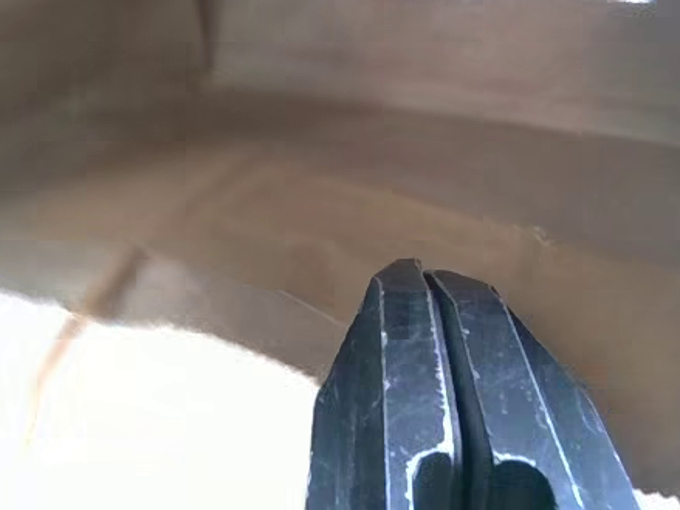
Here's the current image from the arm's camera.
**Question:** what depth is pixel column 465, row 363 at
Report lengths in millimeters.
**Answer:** 70 millimeters

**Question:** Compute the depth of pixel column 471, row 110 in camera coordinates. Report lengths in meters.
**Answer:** 0.228 meters

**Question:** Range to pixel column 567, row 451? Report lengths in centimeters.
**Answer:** 6.2 centimeters

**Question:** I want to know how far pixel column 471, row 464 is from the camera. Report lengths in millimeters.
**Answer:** 64 millimeters

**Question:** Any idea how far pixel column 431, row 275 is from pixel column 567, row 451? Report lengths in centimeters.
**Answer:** 3.1 centimeters

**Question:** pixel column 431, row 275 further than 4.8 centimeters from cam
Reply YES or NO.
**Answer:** YES

